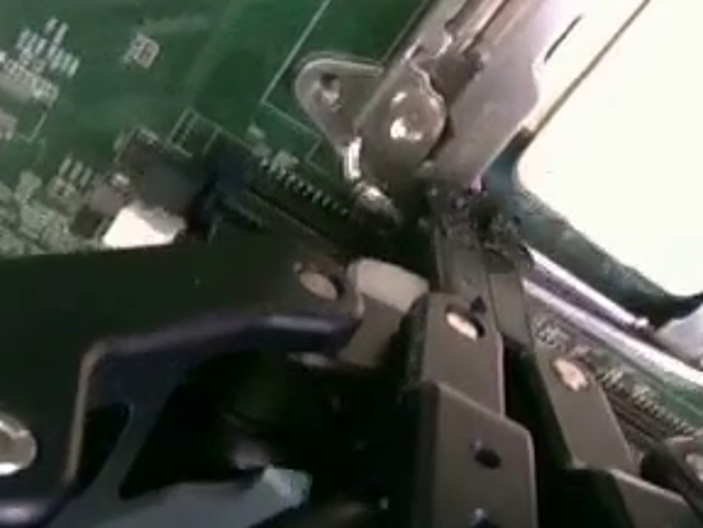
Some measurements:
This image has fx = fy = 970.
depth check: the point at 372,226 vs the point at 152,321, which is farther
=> point at 372,226
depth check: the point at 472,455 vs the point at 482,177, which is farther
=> point at 482,177
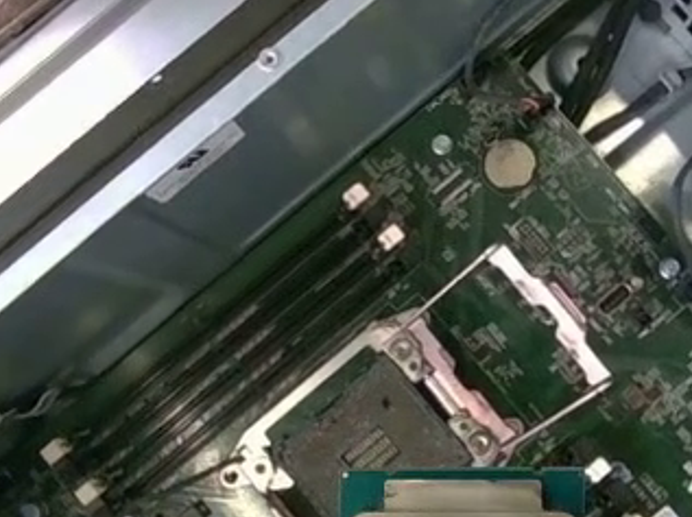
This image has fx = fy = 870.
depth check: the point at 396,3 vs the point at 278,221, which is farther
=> point at 278,221
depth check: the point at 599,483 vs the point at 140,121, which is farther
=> point at 599,483
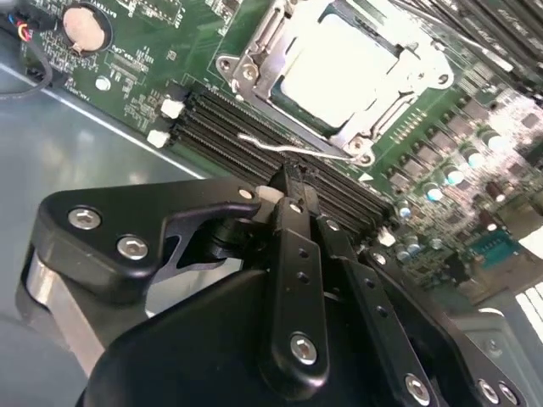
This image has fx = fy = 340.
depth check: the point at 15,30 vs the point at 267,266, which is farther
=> point at 15,30
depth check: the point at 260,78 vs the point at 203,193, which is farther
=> point at 260,78
